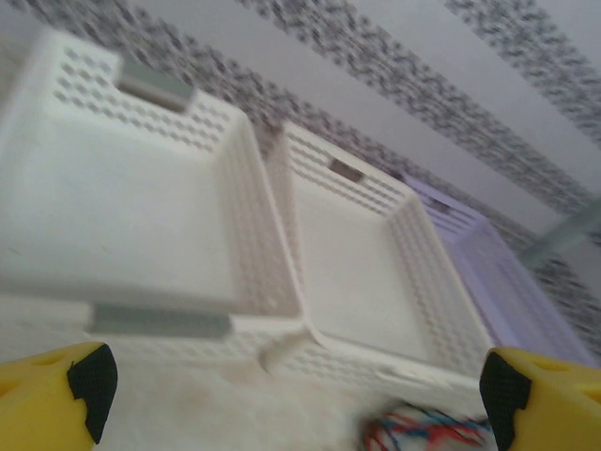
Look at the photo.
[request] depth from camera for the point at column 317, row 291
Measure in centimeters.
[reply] It's 42.9 centimeters away.
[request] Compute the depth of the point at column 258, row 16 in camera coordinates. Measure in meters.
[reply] Maybe 0.450 meters.
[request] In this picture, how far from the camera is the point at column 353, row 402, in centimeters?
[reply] 35.2 centimeters, roughly.
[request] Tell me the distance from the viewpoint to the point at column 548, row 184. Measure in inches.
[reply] About 28.9 inches.
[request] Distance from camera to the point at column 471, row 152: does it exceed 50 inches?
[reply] Nope
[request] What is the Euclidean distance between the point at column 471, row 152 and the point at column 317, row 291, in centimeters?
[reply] Straight line: 41.8 centimeters.
